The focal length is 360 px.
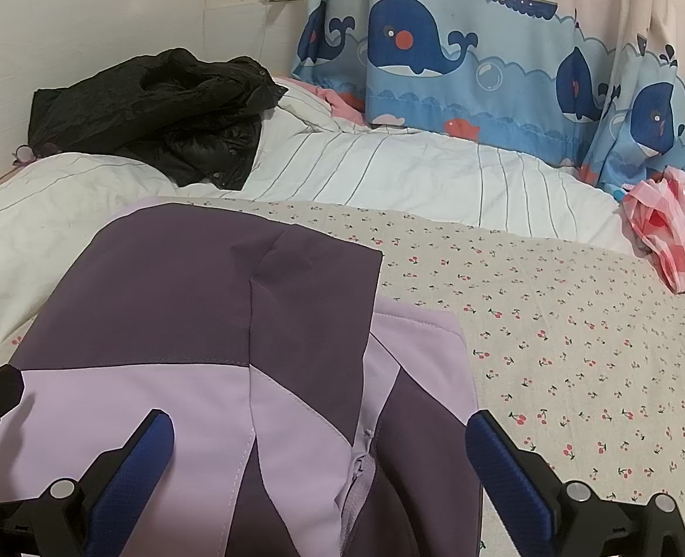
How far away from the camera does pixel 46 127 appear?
0.536 meters

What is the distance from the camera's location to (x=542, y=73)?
801 mm

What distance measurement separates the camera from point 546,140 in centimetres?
90.4

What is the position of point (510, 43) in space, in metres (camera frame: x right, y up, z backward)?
(0.470, 0.658, -0.775)

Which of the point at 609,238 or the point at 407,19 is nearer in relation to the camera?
the point at 609,238

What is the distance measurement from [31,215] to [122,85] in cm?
37.0

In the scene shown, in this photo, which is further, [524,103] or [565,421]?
[524,103]

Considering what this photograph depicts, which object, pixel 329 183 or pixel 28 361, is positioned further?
pixel 329 183

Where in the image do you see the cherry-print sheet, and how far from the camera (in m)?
[584, 353], 0.384 m

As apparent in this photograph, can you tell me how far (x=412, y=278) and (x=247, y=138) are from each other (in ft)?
1.613

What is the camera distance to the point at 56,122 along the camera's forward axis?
0.538m

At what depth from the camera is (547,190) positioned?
72.2 cm

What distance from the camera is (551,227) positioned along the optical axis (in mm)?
646

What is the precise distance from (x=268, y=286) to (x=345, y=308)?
1.63 inches

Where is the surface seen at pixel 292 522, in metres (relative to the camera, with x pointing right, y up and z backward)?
(-0.018, -0.094, -0.118)

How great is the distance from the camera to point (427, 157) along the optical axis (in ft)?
2.637

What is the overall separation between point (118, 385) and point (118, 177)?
54.1 centimetres

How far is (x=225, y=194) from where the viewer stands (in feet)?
2.170
